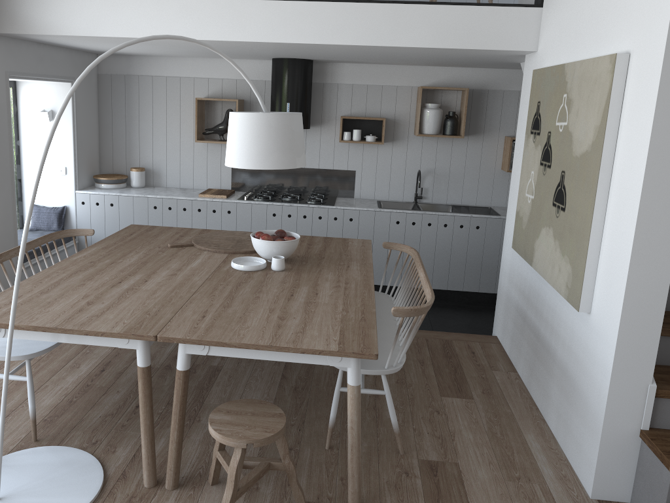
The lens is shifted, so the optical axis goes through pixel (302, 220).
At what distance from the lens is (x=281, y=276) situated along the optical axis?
3345mm

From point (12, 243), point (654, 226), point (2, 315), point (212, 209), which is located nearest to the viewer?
point (654, 226)

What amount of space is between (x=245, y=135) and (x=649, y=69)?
6.05ft

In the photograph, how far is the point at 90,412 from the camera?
3228 millimetres

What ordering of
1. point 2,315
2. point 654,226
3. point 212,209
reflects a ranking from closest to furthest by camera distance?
point 654,226
point 2,315
point 212,209

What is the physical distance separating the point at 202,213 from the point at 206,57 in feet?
5.34

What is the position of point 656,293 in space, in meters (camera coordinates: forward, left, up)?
(2.47, -1.52, -0.31)

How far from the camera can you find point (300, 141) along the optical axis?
10.2 ft

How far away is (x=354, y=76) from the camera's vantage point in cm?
598

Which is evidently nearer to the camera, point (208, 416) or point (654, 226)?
point (654, 226)

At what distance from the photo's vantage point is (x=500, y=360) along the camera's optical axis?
4.12m

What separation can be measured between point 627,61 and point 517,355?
215 cm

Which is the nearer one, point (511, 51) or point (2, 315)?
point (2, 315)

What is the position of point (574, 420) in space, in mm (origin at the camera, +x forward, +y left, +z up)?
(2927, -1386, -1013)

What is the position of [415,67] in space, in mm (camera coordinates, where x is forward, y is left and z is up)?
(5903, -1154, 1564)

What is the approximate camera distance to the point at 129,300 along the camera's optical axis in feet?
9.37

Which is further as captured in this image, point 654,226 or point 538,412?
point 538,412

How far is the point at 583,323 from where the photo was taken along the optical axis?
9.48 feet

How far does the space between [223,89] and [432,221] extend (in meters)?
2.59

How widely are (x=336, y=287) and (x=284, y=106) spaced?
2.93m

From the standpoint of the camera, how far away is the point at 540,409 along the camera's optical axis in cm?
344

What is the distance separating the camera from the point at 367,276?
342cm

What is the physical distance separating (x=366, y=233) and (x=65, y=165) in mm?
3139
